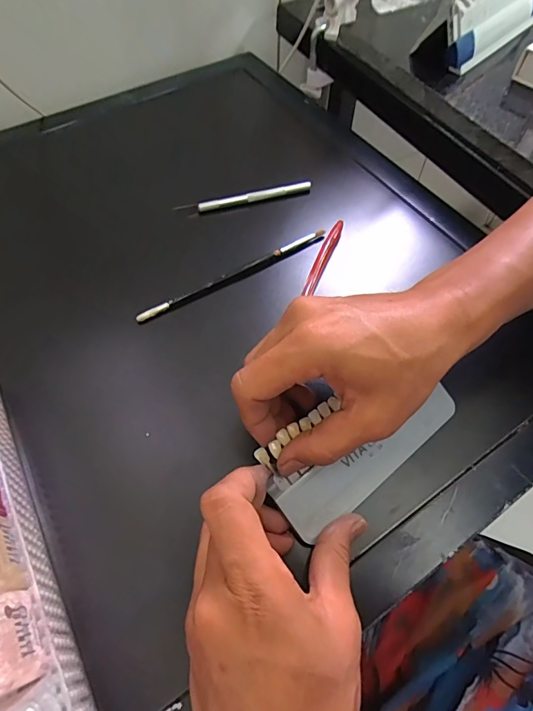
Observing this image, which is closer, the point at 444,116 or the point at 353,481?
the point at 353,481

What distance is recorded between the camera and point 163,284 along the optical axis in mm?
518

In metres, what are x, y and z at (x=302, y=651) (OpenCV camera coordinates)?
(0.016, 0.129, 0.186)

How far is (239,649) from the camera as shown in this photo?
0.185 meters

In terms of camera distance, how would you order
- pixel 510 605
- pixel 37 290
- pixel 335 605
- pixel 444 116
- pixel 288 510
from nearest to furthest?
pixel 335 605
pixel 288 510
pixel 510 605
pixel 444 116
pixel 37 290

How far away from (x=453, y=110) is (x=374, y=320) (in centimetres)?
28.5

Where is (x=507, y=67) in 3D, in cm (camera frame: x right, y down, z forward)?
(27.0, -32.2, 47.8)

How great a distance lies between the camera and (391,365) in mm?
230

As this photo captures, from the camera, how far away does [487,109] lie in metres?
0.390

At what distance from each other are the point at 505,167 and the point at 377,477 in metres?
0.292

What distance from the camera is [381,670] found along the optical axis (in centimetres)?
36.6

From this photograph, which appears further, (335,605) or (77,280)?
(77,280)

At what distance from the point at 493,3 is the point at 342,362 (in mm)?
438

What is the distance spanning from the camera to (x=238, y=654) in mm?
185

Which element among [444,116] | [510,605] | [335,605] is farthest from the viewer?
[444,116]

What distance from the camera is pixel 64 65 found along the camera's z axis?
53.6cm

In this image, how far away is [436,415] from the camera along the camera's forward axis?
309 mm

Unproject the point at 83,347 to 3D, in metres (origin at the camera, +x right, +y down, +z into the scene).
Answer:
(-0.221, -0.010, 0.517)

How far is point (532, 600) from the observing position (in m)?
0.370

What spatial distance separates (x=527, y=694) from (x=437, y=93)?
1.657 ft

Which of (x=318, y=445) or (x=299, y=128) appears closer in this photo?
(x=318, y=445)

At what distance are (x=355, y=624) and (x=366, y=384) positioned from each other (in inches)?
4.89

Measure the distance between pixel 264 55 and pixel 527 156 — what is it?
397 millimetres
